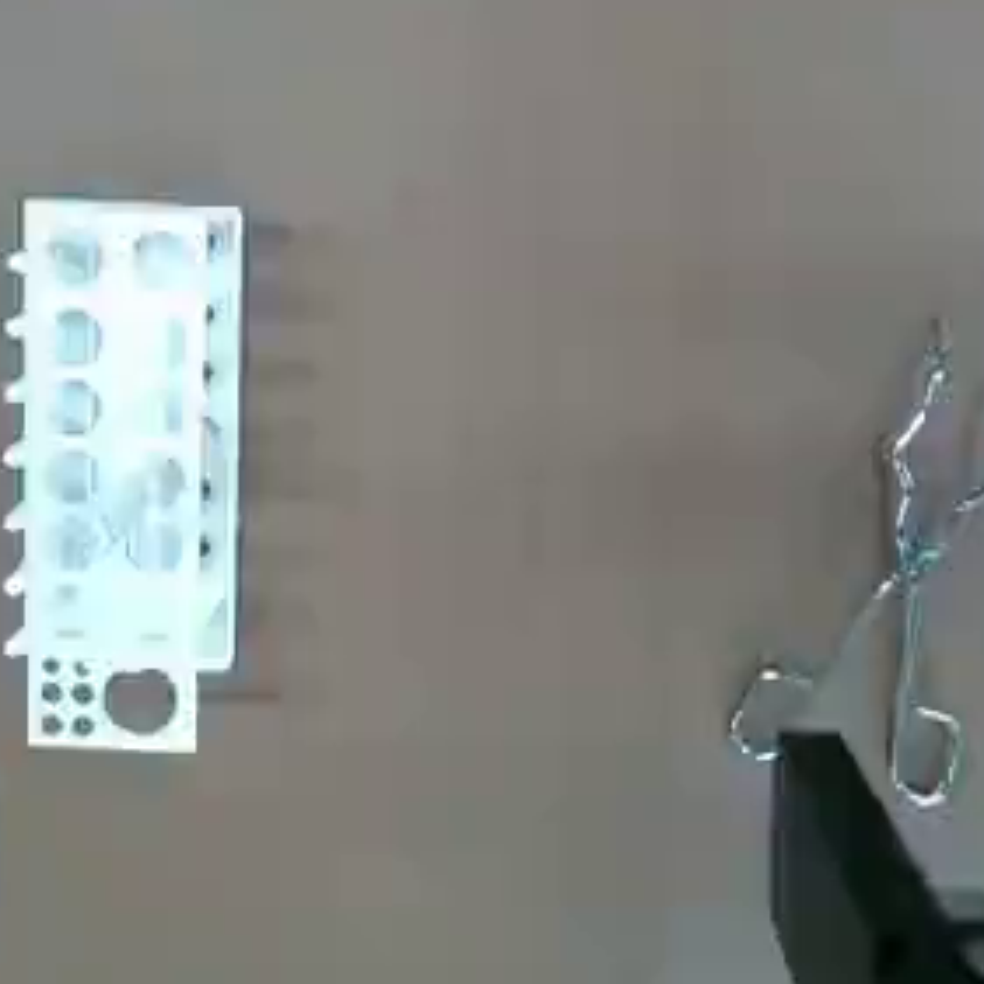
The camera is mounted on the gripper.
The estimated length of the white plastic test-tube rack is 0.22 m.
